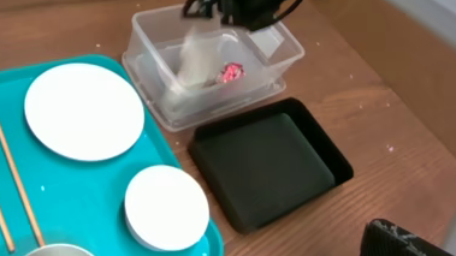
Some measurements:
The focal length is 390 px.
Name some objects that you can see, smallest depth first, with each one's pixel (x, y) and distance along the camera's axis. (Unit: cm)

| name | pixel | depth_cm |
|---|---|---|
| white plate | [166, 209] | 54.8 |
| white plate | [80, 112] | 62.6 |
| clear plastic container | [152, 59] | 64.4 |
| black square tray | [262, 164] | 69.2 |
| red wrapped candy | [232, 71] | 77.9 |

